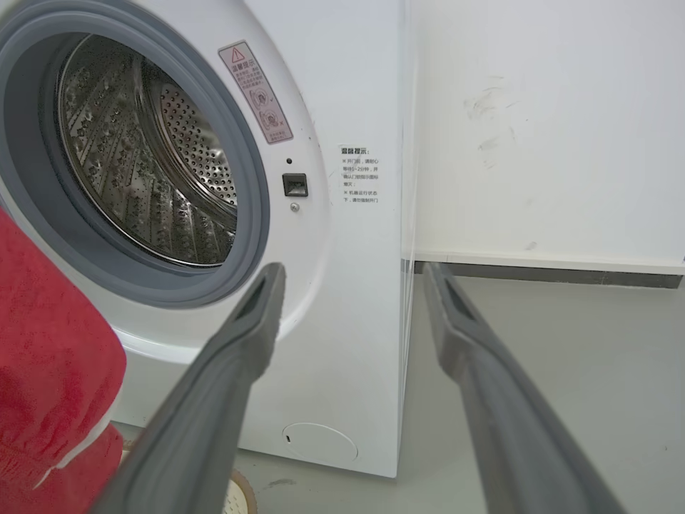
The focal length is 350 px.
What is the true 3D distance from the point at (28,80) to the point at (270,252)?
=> My estimate is 328 mm.
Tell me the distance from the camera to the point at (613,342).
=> Depth: 742 mm.
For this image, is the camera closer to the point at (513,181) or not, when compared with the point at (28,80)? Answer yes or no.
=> no
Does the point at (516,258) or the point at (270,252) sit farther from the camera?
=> The point at (516,258) is the more distant one.
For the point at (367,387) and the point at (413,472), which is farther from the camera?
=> It would be the point at (413,472).
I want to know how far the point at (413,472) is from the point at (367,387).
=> Roughly 245 mm.
